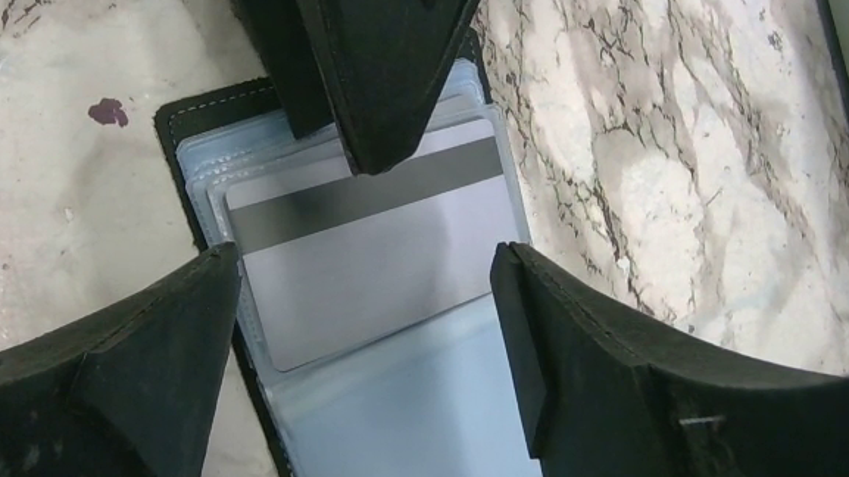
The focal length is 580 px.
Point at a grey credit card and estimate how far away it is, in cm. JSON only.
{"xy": [353, 259], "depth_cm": 16.9}
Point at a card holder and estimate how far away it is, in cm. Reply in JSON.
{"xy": [390, 418], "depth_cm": 17.3}
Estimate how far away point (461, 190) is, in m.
0.183
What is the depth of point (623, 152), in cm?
22.5
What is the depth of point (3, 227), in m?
0.146
